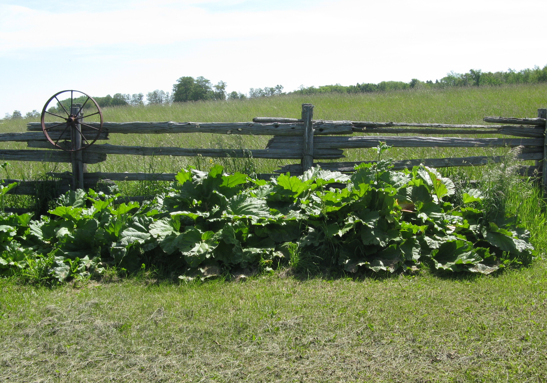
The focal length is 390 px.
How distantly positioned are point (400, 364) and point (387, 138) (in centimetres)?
394

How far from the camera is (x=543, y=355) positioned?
2760mm

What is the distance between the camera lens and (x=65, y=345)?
2863mm

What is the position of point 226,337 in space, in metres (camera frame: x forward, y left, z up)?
(2.96, 0.35, -1.10)

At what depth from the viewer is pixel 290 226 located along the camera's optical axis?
452 cm

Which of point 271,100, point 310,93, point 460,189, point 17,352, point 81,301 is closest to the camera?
point 17,352

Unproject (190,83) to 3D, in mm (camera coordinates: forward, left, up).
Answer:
(40406, 8470, 11098)

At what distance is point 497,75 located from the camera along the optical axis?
44.0 m

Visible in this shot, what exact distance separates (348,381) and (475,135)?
9267 millimetres

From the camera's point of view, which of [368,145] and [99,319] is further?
[368,145]

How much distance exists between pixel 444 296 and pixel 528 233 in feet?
5.63

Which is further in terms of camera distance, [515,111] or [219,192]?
[515,111]

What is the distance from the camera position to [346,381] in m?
2.51

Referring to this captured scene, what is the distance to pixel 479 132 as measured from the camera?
6.37m

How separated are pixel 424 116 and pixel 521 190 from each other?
8.89 meters

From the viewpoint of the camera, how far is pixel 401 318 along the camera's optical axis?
10.5 ft

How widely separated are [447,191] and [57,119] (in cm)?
1863

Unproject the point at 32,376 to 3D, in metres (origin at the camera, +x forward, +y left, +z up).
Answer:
(2.55, 1.56, -1.20)

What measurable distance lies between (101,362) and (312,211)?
248 centimetres

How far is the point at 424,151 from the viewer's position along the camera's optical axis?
305 inches

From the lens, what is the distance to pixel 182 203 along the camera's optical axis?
4.52 metres

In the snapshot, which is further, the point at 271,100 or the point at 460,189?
the point at 271,100

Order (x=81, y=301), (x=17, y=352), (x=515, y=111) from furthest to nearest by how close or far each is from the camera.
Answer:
(x=515, y=111) → (x=81, y=301) → (x=17, y=352)
